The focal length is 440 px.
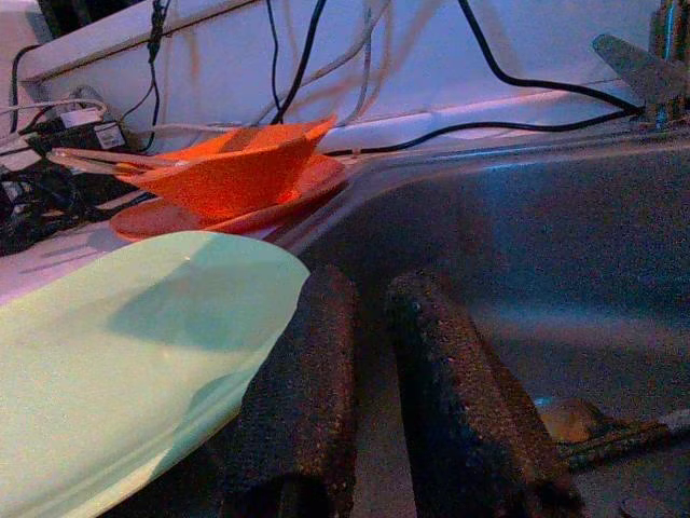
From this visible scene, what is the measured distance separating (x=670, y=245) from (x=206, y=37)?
1.845 feet

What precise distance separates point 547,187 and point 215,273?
0.285 meters

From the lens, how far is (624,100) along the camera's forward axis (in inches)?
15.11

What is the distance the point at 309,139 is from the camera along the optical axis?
1.130 ft

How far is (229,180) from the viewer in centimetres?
33.2

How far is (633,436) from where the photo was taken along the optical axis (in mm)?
294

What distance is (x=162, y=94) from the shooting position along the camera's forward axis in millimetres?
646

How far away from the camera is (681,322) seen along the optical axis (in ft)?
1.152

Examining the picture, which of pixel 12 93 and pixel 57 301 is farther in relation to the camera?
pixel 12 93

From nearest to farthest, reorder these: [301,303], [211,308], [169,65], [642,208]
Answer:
[301,303] < [211,308] < [642,208] < [169,65]

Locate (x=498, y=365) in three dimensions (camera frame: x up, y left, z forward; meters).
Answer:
(-0.018, -0.024, 0.068)

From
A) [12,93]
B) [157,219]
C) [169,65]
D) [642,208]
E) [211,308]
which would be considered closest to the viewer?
[211,308]

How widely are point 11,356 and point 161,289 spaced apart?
73 millimetres

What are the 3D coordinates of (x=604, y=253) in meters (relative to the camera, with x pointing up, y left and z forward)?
(-0.002, -0.222, 0.366)

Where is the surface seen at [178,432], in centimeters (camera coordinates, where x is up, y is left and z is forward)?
(-4.5, 4.1, 10.6)

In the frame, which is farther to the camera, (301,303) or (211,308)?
(211,308)

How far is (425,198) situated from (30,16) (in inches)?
31.52

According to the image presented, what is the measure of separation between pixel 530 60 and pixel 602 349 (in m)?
0.275

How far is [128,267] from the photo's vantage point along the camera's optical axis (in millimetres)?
263

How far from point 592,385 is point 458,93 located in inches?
12.21

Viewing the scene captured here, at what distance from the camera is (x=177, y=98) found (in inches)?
24.99

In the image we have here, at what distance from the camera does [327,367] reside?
65 millimetres
